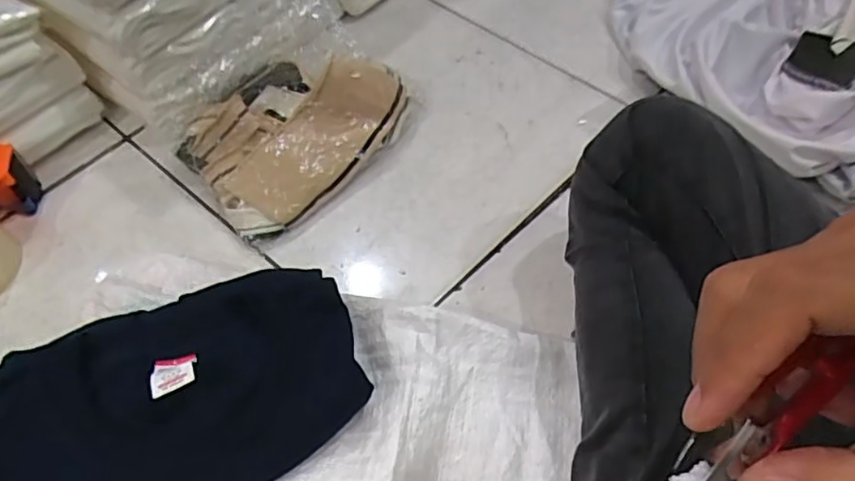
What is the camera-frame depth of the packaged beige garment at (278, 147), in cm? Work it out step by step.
Opposite edges: (220, 214), (401, 78)
Real span across the line of sight ≈ 22.7 cm
Span in pixels = √((401 − 220)² + (214 − 78)²) = 226 px
Focal length ≈ 610 px
Depth = focal length × real span ÷ span in pixels = 610 × 22.7 ÷ 226 = 61.3 cm
